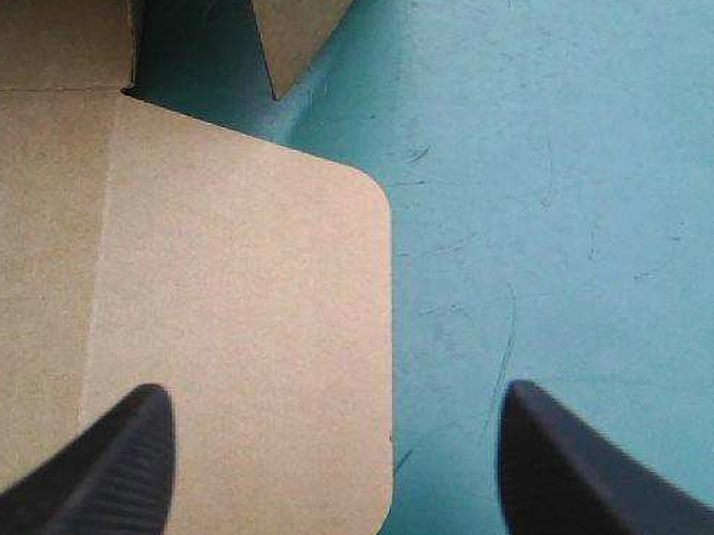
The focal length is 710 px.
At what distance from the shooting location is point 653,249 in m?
0.238

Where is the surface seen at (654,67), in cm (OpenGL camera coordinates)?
(10.6, 7.1, -25.8)

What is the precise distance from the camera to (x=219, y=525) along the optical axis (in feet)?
0.684

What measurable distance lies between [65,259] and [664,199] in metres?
0.200

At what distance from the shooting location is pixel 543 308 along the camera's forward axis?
23.1 cm

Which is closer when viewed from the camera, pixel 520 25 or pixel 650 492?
pixel 650 492

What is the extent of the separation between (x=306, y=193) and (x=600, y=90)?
4.36 inches

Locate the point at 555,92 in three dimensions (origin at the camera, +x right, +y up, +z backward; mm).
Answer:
(71, 63, -255)

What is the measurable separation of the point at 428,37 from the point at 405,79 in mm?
19

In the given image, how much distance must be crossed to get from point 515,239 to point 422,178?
0.123 feet

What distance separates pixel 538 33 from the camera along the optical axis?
0.860 ft

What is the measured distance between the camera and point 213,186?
0.788 ft

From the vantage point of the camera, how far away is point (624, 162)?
24.7cm

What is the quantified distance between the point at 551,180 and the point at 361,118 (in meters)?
0.069

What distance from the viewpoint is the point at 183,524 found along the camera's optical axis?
0.682 feet

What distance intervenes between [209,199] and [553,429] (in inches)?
6.47

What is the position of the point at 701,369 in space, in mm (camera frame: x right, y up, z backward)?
(106, -31, -226)

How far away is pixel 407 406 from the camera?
8.70 inches

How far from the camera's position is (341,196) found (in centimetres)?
24.1

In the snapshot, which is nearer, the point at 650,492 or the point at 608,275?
the point at 650,492
